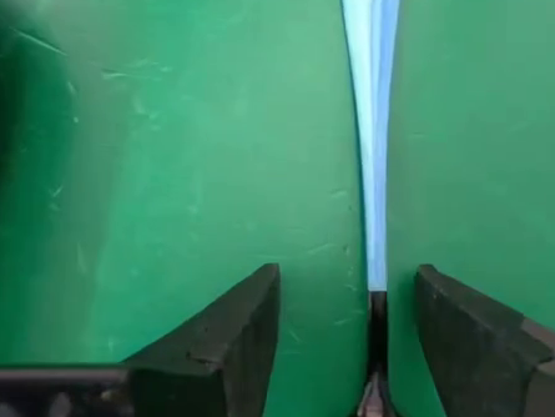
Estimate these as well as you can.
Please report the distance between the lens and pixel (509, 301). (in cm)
Pixel (509, 301) sits 10.1 centimeters from the camera.

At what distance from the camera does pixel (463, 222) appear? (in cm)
The depth of pixel (463, 222) is 10.5 centimeters.

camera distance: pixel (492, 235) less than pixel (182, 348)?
no

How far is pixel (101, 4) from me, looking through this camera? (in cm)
Pixel (101, 4) lies at roughly 11.7 centimeters from the camera.

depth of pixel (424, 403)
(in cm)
Measured from the camera, pixel (424, 403) is 10.5 centimeters away.

